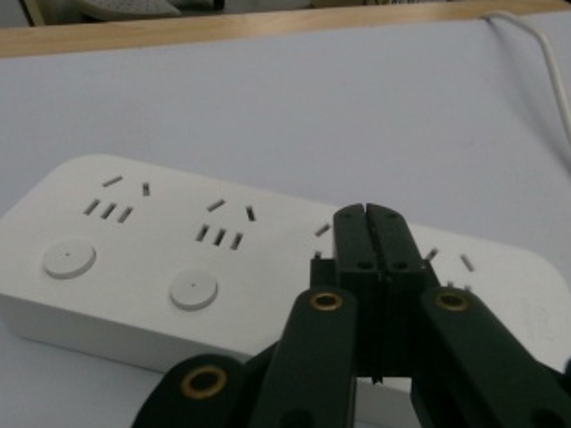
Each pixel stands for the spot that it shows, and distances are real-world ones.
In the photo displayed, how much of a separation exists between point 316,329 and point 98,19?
1.874 meters

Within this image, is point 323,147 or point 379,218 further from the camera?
point 323,147

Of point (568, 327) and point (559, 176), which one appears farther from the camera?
point (559, 176)

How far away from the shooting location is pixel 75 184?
0.158 meters

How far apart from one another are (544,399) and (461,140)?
0.747 feet

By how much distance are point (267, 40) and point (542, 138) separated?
0.222 meters

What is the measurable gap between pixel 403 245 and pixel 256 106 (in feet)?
0.641

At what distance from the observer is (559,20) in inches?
16.37

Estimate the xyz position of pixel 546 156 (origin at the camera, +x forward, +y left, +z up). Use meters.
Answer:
(0.241, -0.171, 0.038)

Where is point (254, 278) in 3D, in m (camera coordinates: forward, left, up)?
(0.133, 0.010, -0.022)

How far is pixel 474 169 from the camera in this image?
0.227 metres

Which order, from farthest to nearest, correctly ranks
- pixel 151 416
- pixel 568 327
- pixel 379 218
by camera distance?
pixel 568 327 > pixel 379 218 > pixel 151 416

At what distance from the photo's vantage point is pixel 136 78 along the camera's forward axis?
0.270 m

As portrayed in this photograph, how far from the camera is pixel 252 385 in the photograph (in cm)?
6.1

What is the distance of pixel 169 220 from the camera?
0.148 m

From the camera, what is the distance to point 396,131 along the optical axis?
9.82 inches

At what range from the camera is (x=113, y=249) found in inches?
5.44
